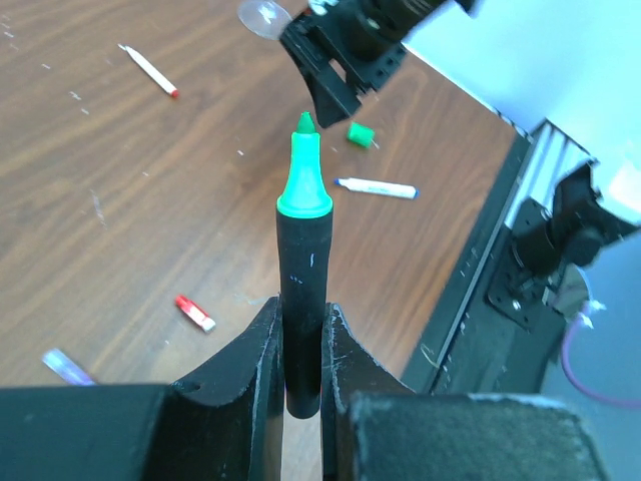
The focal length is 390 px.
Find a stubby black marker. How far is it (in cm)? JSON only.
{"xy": [302, 271], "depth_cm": 11.3}
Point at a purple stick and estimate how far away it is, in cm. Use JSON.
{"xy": [65, 367], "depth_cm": 30.5}
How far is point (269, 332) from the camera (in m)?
0.109
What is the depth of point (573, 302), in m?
0.505
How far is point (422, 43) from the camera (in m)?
0.690
